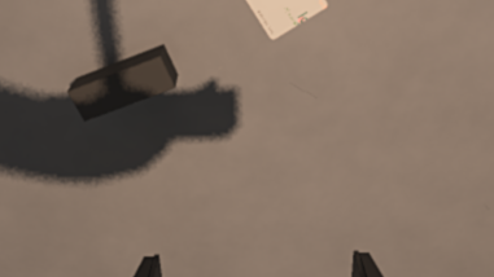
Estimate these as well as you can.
**After going 100 mm forward, am I still short of the block?
(1) No
(2) Yes**
2

**What's the distance to the spot at (42, 141) from the camera position?
(1) 471 mm
(2) 986 mm**
1

**Gripper needs to go left or right to reach the block?
(1) right
(2) left**
2

**gripper to the spot at (42, 141): go left or go right?
(1) right
(2) left**
2

